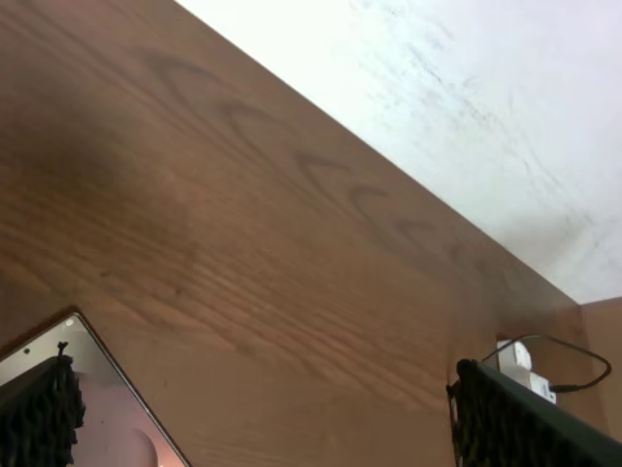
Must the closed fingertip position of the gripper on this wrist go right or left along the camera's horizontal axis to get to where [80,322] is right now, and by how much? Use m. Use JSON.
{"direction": "left", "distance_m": 0.154}

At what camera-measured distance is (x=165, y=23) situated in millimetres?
438

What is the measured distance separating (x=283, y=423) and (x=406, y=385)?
19.6cm

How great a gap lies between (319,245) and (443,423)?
0.930ft

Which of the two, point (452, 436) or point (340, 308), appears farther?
point (452, 436)

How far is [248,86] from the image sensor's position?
1.633ft

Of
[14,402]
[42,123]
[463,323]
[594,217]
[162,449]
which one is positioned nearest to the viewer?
[14,402]

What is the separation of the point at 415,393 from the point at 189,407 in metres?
0.30

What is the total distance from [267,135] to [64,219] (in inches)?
10.02

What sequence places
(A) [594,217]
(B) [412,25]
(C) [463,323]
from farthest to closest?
(A) [594,217] → (C) [463,323] → (B) [412,25]

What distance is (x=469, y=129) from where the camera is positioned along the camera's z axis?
603 mm

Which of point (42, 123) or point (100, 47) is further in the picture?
point (100, 47)

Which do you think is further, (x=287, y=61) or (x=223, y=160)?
(x=287, y=61)

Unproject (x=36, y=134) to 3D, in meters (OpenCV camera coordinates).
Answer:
(-0.213, -0.077, 0.310)

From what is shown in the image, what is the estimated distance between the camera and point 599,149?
623mm

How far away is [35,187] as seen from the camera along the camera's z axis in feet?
0.98

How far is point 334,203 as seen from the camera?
53.8 centimetres

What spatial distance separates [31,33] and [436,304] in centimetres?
57.5

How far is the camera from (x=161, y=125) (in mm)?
394

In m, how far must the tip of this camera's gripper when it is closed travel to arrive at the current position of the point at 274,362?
0.32

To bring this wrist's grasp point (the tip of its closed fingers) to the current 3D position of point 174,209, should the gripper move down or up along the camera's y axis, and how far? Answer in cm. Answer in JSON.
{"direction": "up", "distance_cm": 5.6}

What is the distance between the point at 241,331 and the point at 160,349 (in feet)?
0.26

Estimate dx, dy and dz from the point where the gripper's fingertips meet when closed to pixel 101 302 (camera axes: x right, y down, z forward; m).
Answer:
(-0.149, 0.019, 0.210)

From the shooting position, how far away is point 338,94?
563 mm

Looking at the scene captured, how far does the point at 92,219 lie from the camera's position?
320 millimetres

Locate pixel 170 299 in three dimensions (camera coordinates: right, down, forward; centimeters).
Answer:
(-11.8, 5.5, 34.4)

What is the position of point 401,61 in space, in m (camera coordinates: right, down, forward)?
(0.108, -0.207, 0.516)
